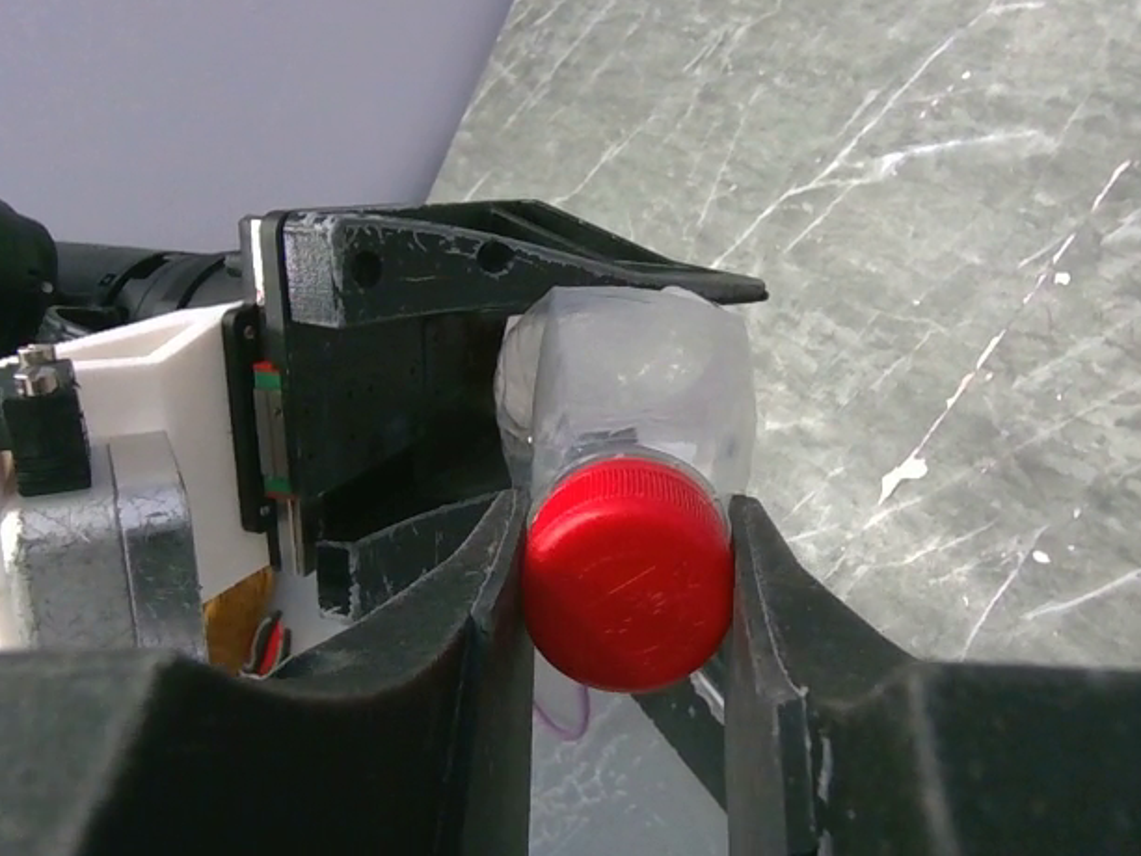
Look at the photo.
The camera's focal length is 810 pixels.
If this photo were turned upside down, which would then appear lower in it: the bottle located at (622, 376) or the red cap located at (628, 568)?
the bottle
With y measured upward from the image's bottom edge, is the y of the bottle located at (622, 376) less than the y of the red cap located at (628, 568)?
no
